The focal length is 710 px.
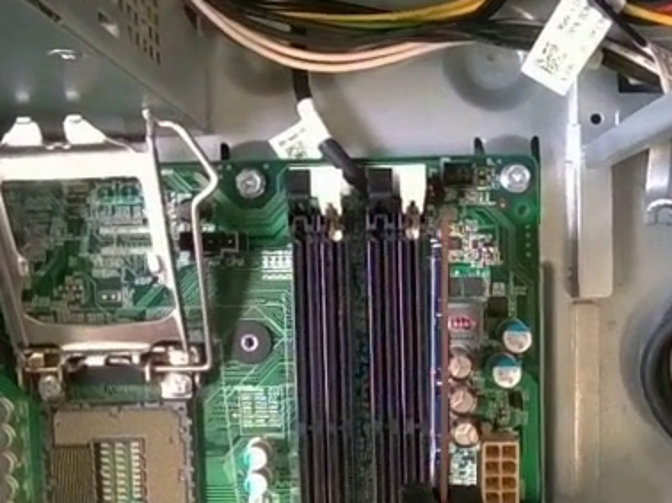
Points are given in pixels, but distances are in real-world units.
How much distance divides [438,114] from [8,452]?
0.506ft

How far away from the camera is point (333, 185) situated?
0.180 metres

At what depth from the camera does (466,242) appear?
19.1 cm

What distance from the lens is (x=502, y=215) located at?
192 mm

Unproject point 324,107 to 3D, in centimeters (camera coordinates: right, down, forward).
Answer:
(-0.3, -4.0, 20.4)

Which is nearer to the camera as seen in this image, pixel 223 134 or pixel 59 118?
pixel 59 118

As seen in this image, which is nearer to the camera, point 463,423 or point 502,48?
point 463,423

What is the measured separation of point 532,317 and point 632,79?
7.0cm

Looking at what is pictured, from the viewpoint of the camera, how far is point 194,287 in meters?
0.195

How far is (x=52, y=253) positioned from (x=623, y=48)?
6.37 inches

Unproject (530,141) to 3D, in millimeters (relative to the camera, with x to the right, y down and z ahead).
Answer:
(56, -31, 201)

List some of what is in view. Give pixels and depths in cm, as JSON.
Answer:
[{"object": "socket", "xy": [77, 480], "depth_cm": 19.6}]

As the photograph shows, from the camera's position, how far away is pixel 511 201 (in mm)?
192

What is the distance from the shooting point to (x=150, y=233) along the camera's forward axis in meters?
0.198

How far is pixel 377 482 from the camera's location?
0.611ft

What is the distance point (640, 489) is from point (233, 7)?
179 millimetres

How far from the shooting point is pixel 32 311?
7.79 inches
